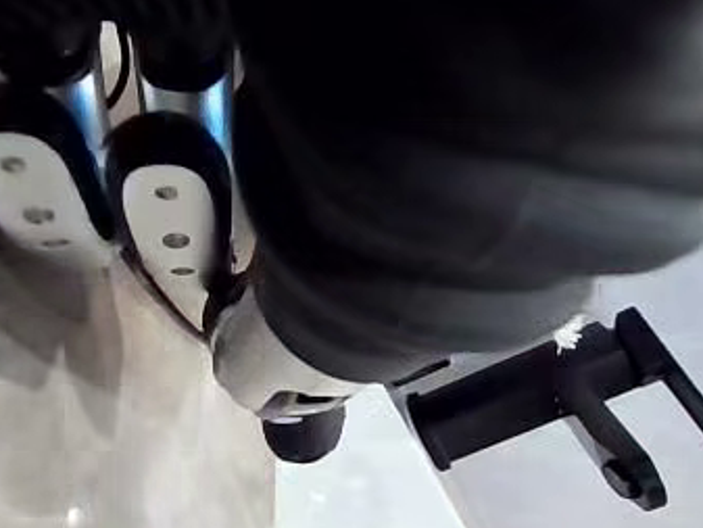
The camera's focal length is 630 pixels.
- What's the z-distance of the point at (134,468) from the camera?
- 14.4 centimetres.
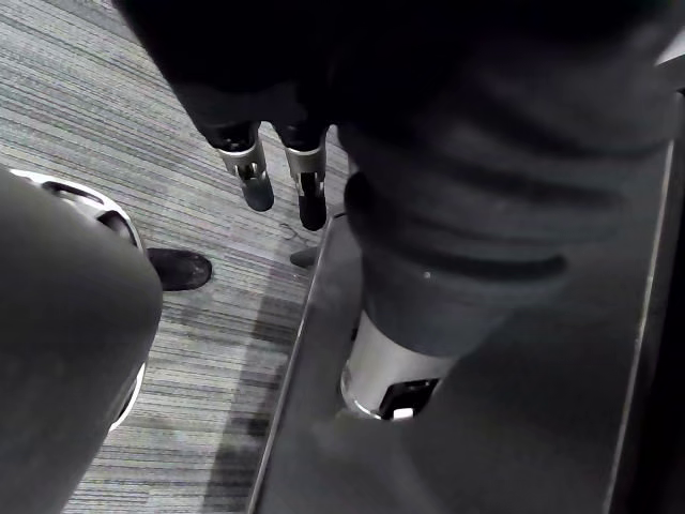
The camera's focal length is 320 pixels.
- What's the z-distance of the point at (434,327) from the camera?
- 8.3 centimetres.
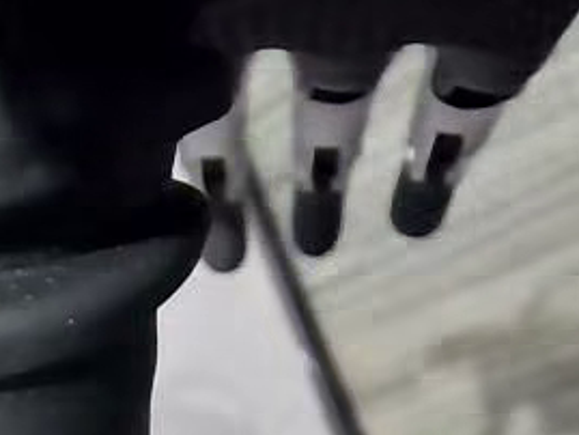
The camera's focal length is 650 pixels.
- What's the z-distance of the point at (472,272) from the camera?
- 56.9 centimetres.
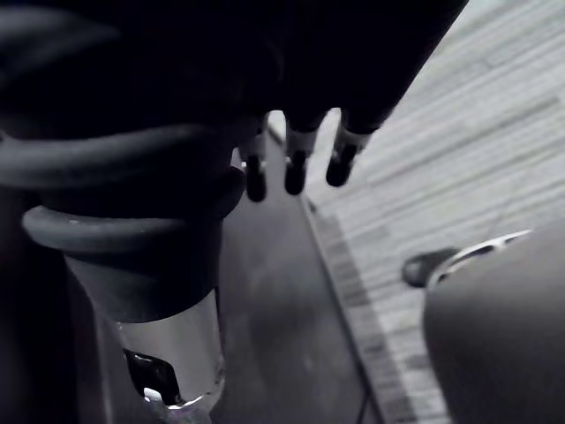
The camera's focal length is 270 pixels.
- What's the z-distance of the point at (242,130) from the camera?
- 6.0 centimetres.
